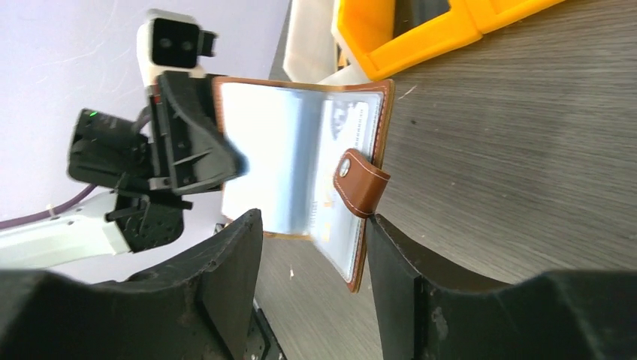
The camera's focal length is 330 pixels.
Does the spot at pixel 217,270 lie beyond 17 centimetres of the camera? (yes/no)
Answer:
no
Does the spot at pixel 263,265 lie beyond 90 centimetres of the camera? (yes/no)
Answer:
no
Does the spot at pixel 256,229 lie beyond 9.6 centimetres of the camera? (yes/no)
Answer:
yes
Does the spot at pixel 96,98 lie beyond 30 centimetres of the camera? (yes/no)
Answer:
yes
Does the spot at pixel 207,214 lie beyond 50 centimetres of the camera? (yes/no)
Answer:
yes
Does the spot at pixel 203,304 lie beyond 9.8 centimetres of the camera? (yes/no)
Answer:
no
